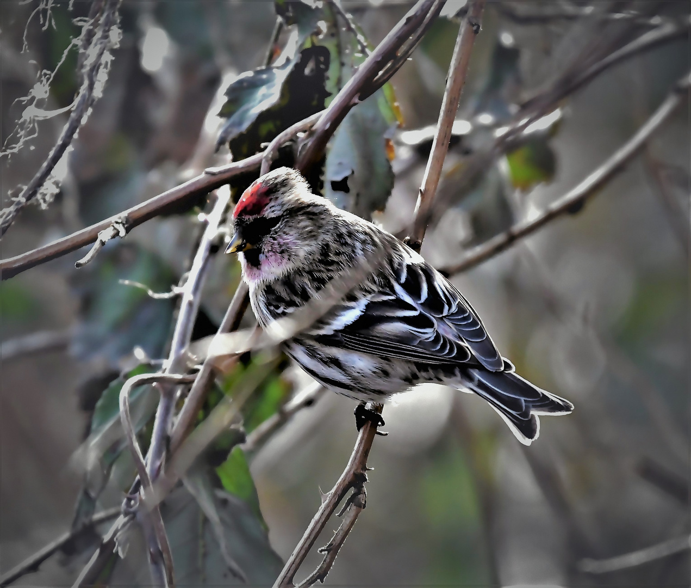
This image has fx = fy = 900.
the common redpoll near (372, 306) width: 5 centimeters.
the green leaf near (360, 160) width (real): 2 centimeters.
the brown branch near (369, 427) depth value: 29 centimeters.
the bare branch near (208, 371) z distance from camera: 27 centimeters.
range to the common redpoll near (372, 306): 28 centimeters.
